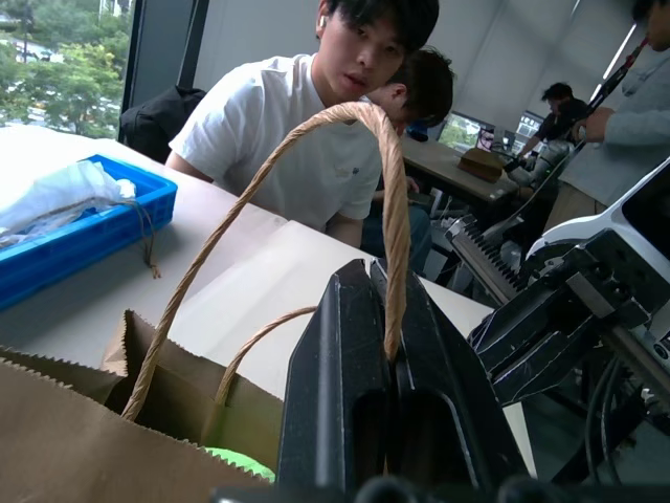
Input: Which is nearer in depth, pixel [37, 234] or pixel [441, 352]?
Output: Pixel [441, 352].
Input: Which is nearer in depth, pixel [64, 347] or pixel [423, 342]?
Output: Pixel [423, 342].
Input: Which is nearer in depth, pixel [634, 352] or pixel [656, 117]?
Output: Pixel [634, 352].
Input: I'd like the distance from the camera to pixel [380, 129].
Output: Around 0.074 m.
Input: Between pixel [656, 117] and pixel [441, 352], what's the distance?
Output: Around 1.363 m.
